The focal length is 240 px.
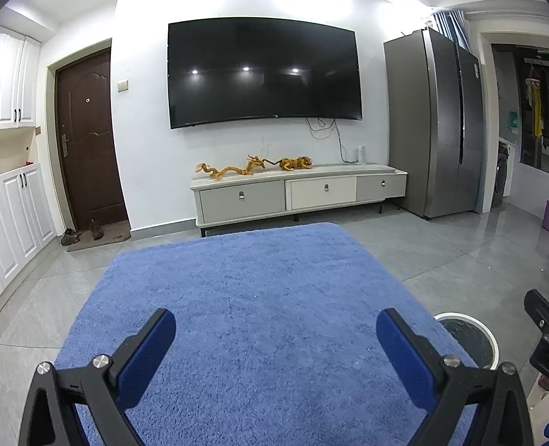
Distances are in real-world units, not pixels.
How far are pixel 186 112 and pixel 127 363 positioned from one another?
1769 mm

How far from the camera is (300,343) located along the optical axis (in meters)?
0.27

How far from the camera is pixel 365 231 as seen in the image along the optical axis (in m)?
1.67

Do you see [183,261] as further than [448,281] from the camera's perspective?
No

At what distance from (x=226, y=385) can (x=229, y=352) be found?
0.163 feet

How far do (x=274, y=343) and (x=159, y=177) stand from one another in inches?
67.71

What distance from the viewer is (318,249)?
19.27 inches

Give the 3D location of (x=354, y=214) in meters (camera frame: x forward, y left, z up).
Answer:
(2.013, -0.703, 0.081)

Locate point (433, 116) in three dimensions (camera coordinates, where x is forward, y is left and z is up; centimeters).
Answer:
(149.1, -128.5, 89.7)

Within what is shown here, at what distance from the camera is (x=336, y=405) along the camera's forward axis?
0.18 metres

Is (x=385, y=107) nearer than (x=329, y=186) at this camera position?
No

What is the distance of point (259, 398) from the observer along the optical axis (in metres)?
0.20

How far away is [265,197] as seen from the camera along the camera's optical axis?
1.66 m

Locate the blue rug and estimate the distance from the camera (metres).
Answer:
(264, 308), 0.337 metres

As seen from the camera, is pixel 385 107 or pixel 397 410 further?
pixel 385 107

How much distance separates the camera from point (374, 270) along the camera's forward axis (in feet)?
1.32

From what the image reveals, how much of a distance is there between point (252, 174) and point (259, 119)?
1.469 feet

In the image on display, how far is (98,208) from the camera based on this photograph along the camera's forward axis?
6.666ft
